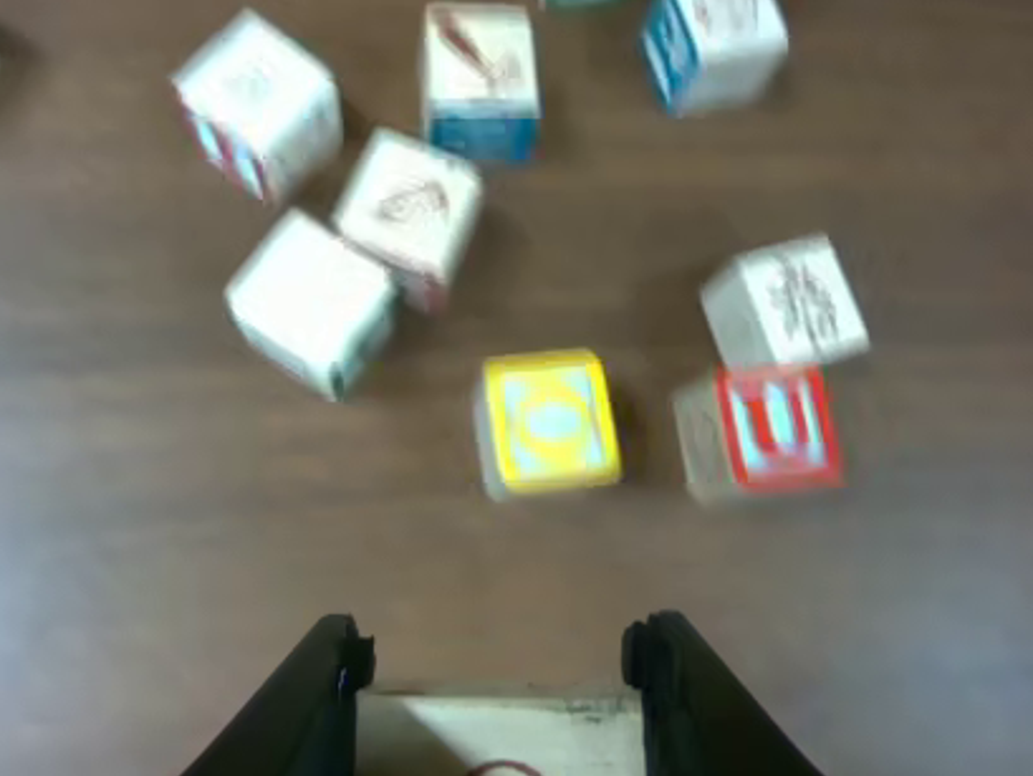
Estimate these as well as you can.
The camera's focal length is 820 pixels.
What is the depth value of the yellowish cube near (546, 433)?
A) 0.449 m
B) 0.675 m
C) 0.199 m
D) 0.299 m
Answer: C)
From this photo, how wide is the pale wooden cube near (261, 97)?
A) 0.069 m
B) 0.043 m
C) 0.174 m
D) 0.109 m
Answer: B)
